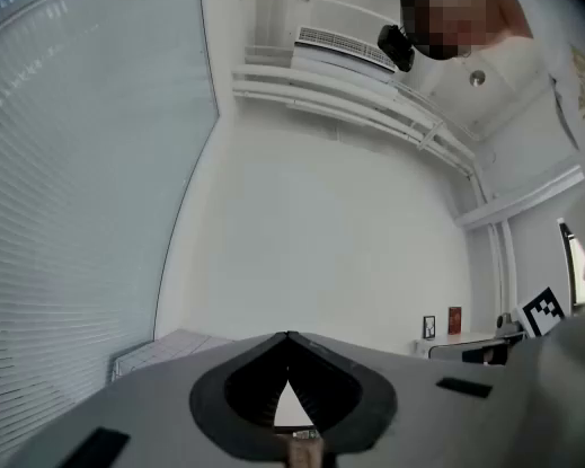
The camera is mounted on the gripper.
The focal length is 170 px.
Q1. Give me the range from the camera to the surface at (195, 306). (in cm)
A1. 96.8

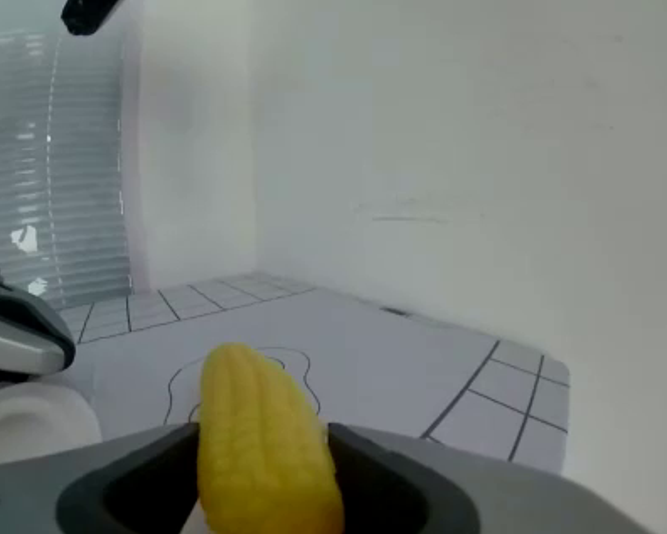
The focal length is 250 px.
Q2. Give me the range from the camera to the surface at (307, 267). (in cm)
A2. 49.0

